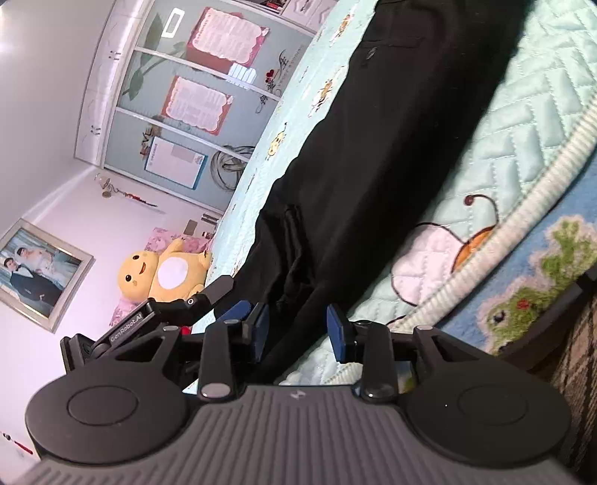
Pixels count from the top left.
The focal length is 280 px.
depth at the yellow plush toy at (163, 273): 153.2cm.
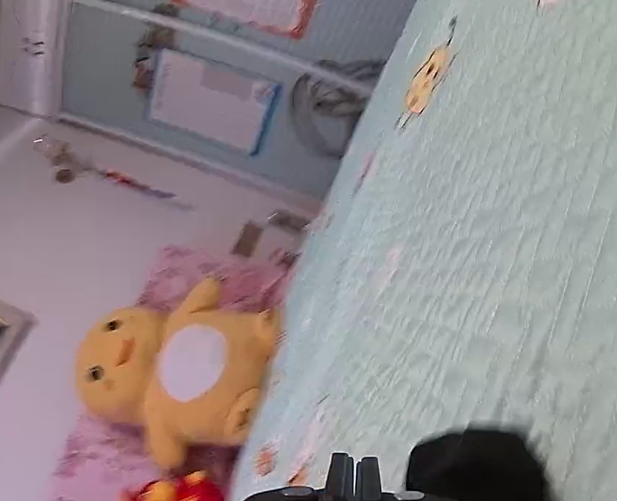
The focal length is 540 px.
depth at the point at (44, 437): 156.6cm.
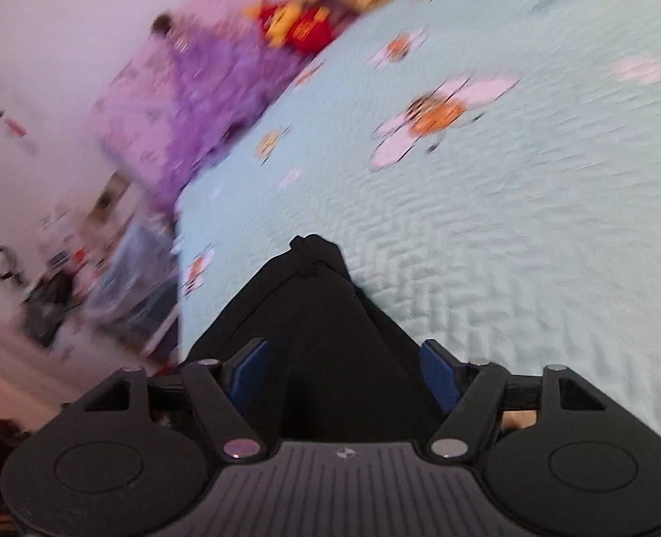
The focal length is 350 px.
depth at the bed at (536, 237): 20.4cm.
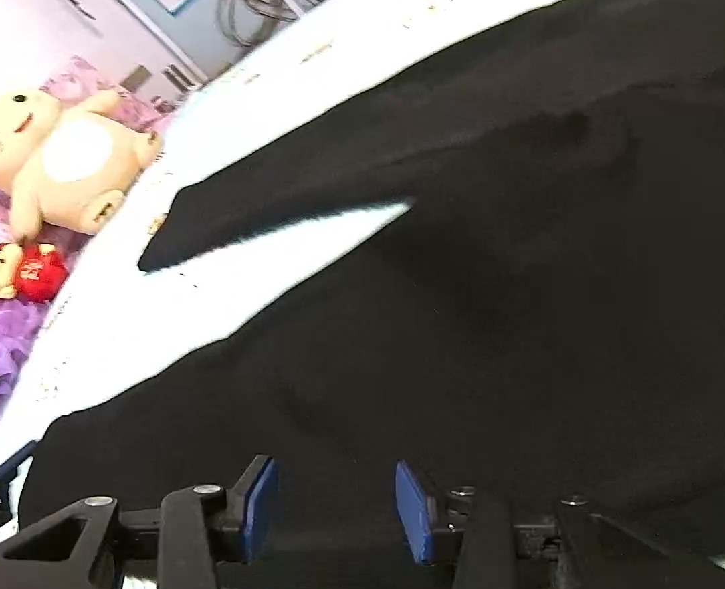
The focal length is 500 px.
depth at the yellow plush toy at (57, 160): 117.6cm.
